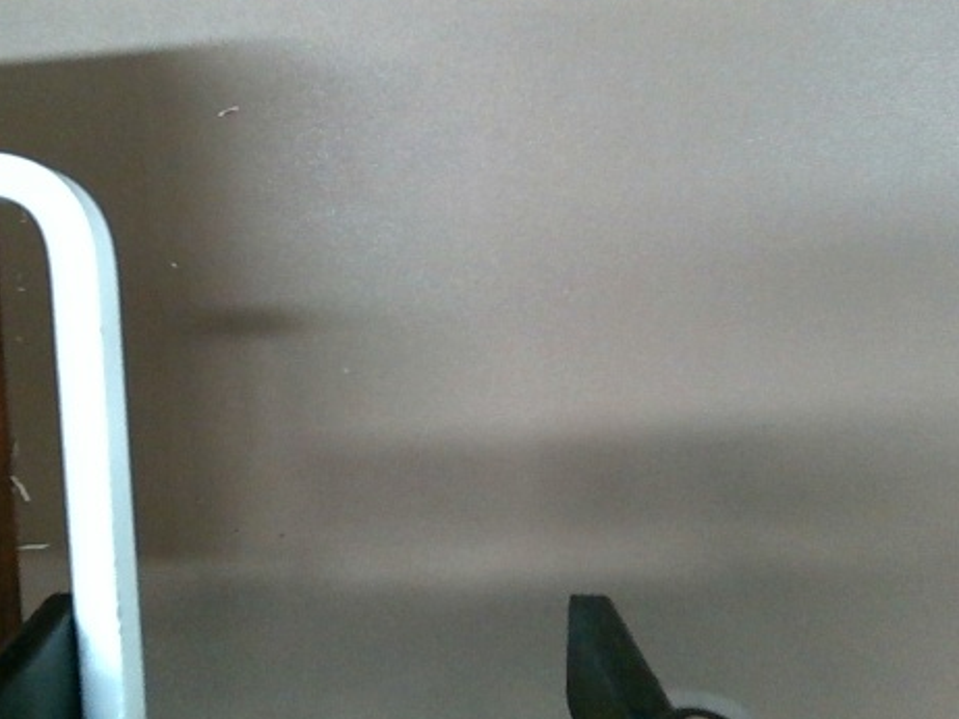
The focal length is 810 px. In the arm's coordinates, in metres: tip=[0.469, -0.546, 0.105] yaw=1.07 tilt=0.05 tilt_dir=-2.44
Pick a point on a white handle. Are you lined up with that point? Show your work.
White handle: pixel (79, 250)
Spot straight below the gripper: (369, 467)
Error right in the picture ~ -0.038 m
Error up in the picture ~ 0.075 m
Picture right, in the arm's axes = (cos(yaw), sin(yaw)) = (cos(1.07), sin(1.07)) = (0.480, 0.877)
Picture up, in the arm's axes = (-sin(yaw), cos(yaw)) = (-0.877, 0.480)
Move = error right * picture right + error up * picture up = -0.038 * (0.480, 0.877) + 0.075 * (-0.877, 0.480) = (-0.084, 0.003) m
Goal = tip + move = (0.469, -0.546) + (-0.084, 0.003) = (0.385, -0.543) m
Length of the move = sqrt((-0.084)**2 + 0.003**2) = 0.084 m
Lined up (within 0.02 m)? 0.084 >= 0.02, so no
